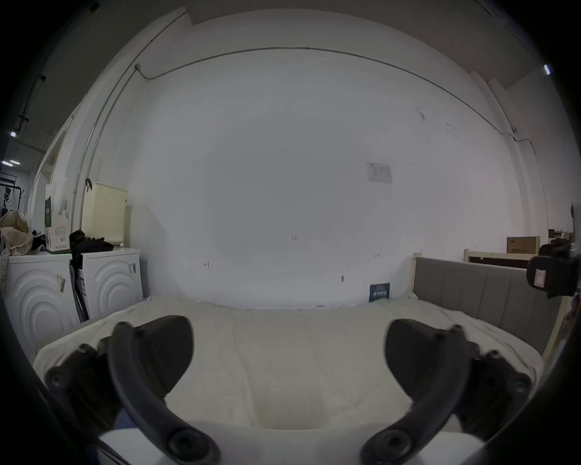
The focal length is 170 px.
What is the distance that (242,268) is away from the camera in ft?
3.72

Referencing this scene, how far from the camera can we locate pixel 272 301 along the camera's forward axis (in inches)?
44.39

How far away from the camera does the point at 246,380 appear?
0.39 m

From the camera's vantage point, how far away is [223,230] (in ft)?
3.74

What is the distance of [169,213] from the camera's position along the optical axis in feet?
3.74

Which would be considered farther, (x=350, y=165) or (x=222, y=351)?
(x=350, y=165)

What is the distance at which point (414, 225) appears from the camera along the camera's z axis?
1.17 m

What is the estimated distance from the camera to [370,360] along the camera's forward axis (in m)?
0.47

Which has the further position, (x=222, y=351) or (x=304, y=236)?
(x=304, y=236)

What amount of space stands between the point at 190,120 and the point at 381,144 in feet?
5.49

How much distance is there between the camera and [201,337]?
1.958ft

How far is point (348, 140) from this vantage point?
1.18m

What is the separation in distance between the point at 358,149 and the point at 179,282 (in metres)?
1.73

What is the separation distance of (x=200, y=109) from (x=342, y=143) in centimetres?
129.7

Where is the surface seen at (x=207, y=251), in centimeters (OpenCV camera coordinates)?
(-59.6, 13.1, 113.4)

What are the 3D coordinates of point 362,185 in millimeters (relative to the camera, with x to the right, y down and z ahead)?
(525, -356, 1172)

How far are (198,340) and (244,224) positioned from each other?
0.77m

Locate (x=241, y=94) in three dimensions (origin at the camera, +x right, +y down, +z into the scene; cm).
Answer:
(-43.6, -124.2, 117.3)

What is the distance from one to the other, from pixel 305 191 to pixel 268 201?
0.26 meters

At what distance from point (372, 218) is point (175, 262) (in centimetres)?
151.6
